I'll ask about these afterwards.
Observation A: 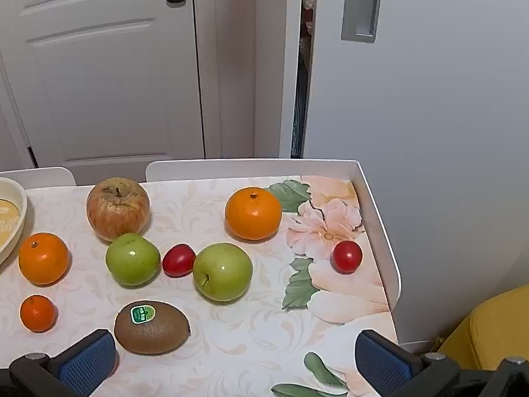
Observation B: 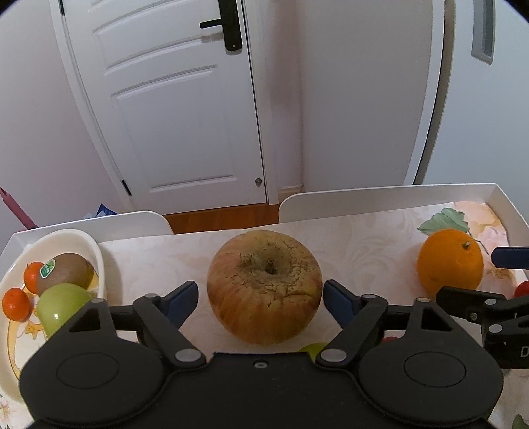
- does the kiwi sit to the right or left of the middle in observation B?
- Left
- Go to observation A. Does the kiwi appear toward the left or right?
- Left
